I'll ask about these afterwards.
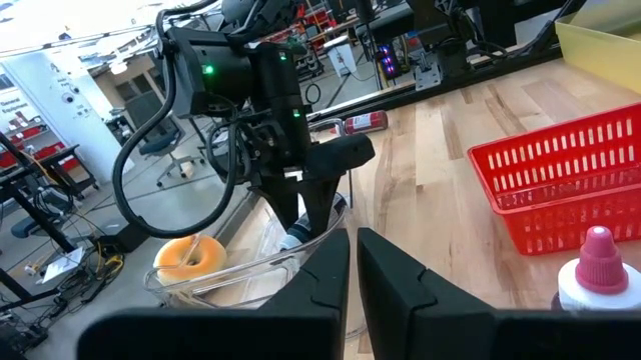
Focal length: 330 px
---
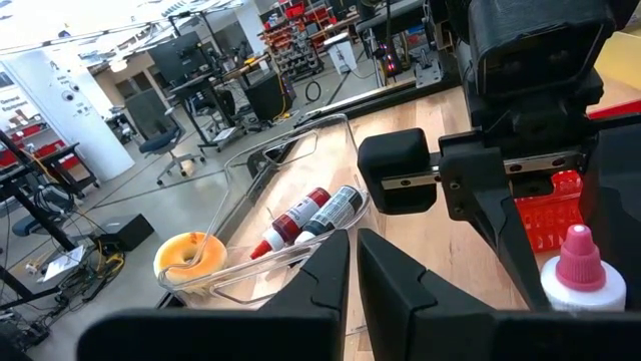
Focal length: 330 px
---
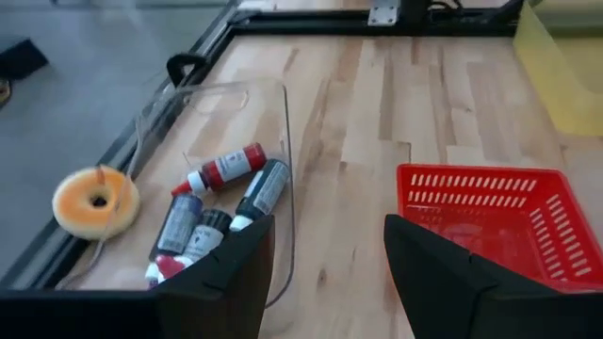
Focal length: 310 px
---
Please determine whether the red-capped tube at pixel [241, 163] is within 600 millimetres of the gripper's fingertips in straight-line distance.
Yes

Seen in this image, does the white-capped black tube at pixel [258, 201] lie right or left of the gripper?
Left

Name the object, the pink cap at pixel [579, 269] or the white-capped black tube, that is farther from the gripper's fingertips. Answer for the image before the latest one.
The white-capped black tube

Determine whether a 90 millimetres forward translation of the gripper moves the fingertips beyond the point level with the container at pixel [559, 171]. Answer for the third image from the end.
No

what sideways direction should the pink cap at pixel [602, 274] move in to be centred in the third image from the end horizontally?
Left

